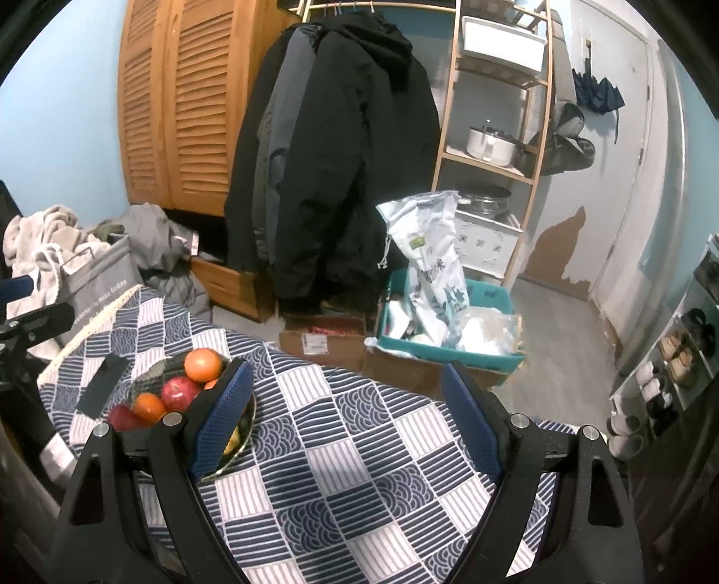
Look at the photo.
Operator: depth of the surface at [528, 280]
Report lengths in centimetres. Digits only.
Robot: 150.1
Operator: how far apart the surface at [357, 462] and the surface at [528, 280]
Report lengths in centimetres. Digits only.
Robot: 165.2
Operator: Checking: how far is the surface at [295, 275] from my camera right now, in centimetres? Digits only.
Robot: 67.0
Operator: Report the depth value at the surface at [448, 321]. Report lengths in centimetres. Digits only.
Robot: 61.7
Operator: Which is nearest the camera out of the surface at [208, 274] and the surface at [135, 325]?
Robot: surface at [135, 325]
